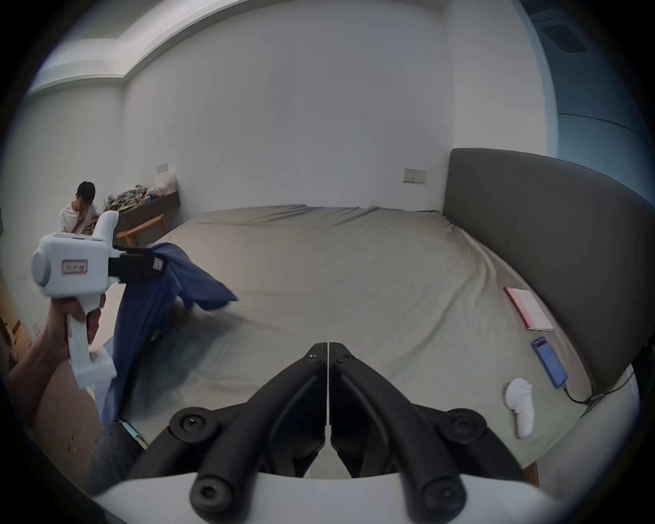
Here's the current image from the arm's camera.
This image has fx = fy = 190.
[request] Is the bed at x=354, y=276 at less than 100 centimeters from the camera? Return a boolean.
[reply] True
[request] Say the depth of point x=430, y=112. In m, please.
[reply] 0.953 meters
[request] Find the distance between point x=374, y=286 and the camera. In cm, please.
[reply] 55.6 centimeters
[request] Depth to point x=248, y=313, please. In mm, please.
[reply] 464 millimeters
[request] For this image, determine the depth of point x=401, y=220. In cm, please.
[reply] 108.9 centimeters
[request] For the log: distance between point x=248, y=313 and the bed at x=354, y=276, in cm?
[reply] 33.3 centimeters
